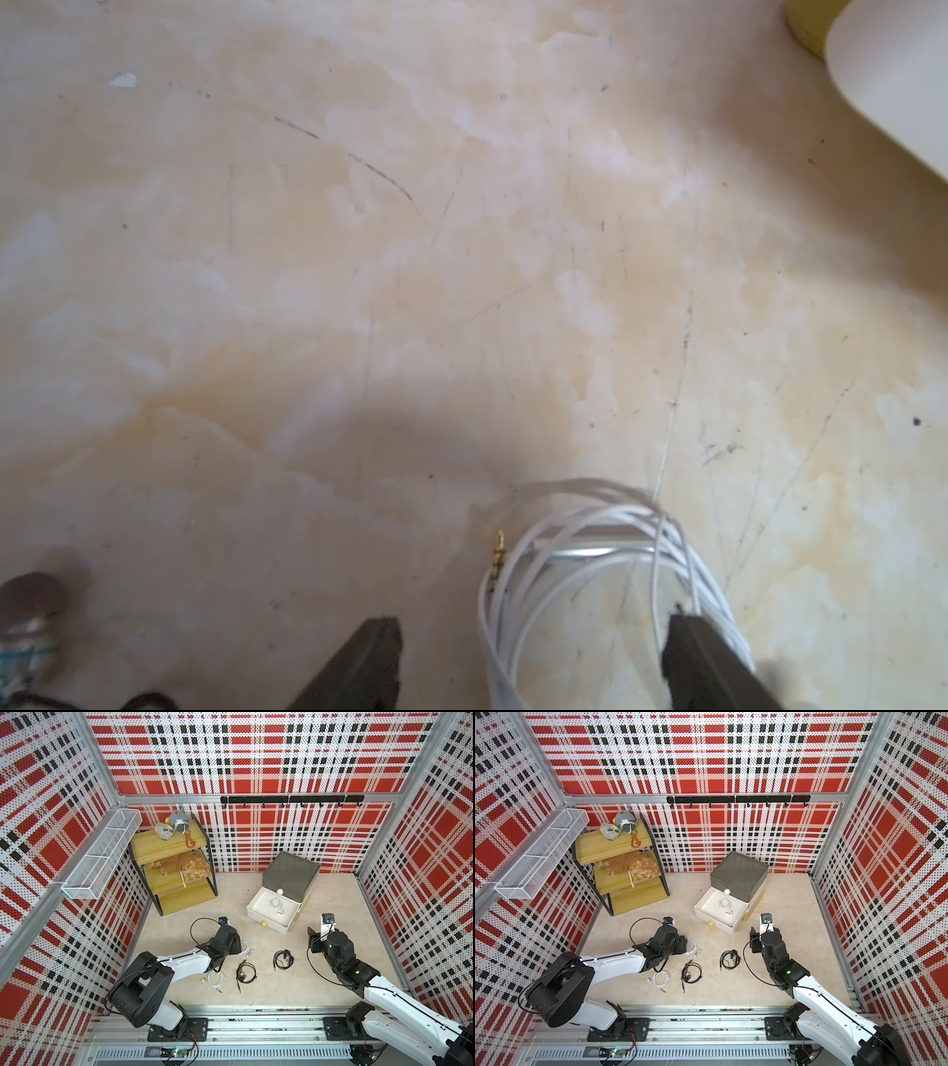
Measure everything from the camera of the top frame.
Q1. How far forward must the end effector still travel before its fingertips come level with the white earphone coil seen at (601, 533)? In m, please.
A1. 0.043

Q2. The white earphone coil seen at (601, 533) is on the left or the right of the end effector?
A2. right

